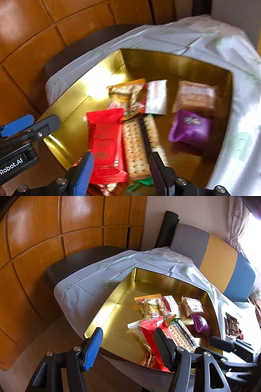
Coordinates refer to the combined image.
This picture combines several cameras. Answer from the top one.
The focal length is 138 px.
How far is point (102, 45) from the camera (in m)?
0.50
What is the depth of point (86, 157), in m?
0.10
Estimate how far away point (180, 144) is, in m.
0.18
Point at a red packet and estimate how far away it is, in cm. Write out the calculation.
Position in the image: (106, 141)
Endpoints: (89, 148), (123, 146)
Span in pixels = sqrt((123 - 89)**2 + (148 - 146)**2) = 34 px
Actual span ~ 4.5 cm
Distance from the camera = focal length * actual span / span in pixels = 138 * 4.5 / 34 = 18.3 cm
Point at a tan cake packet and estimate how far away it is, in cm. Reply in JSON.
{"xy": [197, 95], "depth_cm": 18.9}
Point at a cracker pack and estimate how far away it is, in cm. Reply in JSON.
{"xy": [137, 148], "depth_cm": 17.5}
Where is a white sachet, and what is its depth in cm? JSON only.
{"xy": [156, 94], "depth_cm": 23.0}
